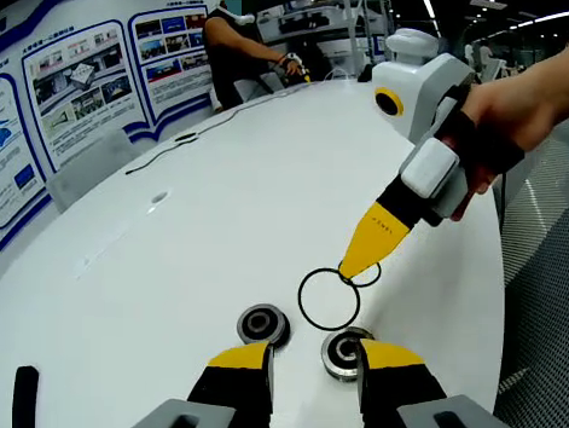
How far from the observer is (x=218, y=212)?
15.78 inches

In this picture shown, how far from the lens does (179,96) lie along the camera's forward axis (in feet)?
7.03

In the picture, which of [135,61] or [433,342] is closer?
[433,342]

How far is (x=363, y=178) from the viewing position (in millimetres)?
388

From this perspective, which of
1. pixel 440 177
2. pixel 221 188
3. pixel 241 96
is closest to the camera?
pixel 440 177

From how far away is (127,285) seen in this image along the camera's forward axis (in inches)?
11.89

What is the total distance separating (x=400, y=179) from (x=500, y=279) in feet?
0.57

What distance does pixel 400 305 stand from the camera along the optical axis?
0.20 m

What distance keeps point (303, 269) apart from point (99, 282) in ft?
1.08

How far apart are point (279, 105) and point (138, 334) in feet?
3.39

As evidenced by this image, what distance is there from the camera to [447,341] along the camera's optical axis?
0.16 meters

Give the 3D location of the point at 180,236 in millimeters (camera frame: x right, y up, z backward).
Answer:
(-160, -33, -370)

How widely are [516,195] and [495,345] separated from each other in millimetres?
272

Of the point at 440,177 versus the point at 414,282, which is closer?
the point at 440,177

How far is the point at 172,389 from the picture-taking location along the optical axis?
0.17 m

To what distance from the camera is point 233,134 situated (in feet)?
2.59

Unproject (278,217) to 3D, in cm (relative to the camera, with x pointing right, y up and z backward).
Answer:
(-0.8, -0.4, -35.1)
